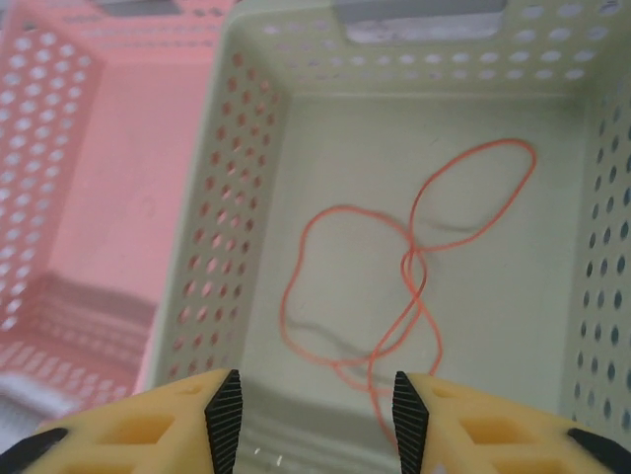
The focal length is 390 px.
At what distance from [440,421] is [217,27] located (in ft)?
0.961

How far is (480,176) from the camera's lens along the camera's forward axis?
233 millimetres

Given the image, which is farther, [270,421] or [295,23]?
[270,421]

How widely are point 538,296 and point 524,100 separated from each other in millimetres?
115

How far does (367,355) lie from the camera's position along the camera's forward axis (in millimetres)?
240

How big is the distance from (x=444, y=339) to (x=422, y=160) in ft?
0.362

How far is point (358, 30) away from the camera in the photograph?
0.212 m

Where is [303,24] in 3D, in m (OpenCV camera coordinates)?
(-0.007, -0.119, 0.214)

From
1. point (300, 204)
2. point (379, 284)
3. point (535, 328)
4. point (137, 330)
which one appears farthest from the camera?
point (137, 330)

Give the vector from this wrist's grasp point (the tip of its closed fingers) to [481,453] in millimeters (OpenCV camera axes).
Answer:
(25, -3, -35)

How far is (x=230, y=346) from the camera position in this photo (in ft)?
0.834

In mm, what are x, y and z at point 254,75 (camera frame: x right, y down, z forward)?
(-38, -102, 240)

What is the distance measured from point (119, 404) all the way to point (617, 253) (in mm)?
193

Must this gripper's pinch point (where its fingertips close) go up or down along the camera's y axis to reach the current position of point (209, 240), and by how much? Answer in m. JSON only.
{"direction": "up", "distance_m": 0.035}

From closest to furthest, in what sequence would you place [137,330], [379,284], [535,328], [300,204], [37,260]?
[535,328], [379,284], [300,204], [137,330], [37,260]

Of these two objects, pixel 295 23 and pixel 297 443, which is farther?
pixel 297 443

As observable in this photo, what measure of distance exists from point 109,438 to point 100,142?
350mm

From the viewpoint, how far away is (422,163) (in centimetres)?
24.6

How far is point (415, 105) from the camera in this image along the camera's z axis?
25.3 cm

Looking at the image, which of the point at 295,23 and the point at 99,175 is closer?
the point at 295,23

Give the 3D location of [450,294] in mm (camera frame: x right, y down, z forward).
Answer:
(79, 32, 229)

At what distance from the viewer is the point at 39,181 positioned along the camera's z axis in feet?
1.085

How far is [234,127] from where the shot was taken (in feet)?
0.755

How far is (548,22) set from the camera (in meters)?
0.180

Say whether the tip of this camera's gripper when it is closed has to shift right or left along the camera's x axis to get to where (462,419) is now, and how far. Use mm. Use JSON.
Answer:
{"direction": "right", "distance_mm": 26}

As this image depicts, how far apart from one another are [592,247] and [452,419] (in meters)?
0.171

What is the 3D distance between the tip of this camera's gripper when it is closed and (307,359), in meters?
0.166
